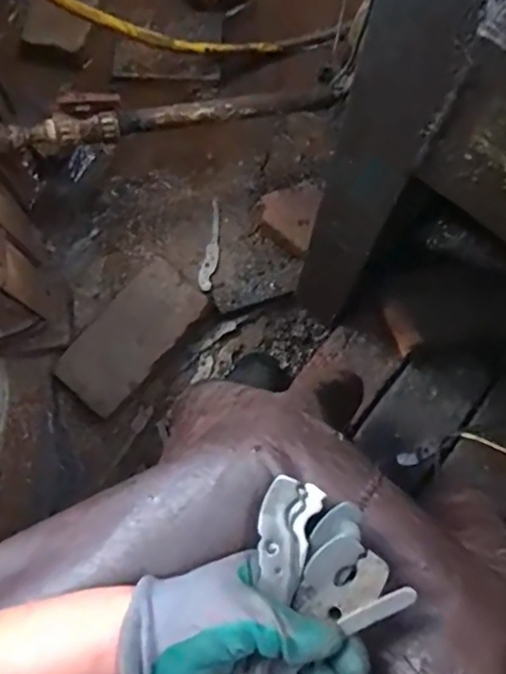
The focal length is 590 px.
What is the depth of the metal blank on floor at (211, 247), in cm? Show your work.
Edge pixels: (218, 201), (201, 291)
True span ≈ 15.1 cm
Apparent span = √((218 − 201)² + (291 − 201)²) = 92 px
Depth = focal length × true span / apparent span = 590 × 15.1 / 92 = 96.8 cm
